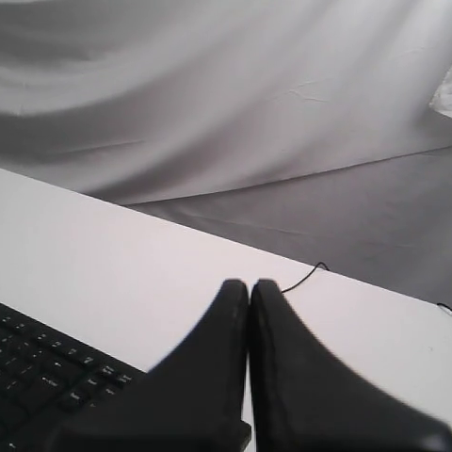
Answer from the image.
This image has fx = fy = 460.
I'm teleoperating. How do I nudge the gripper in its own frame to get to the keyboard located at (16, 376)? Left 0.186 m, down 0.192 m, forward 0.215 m.
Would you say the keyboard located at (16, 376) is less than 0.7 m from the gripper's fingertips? Yes.
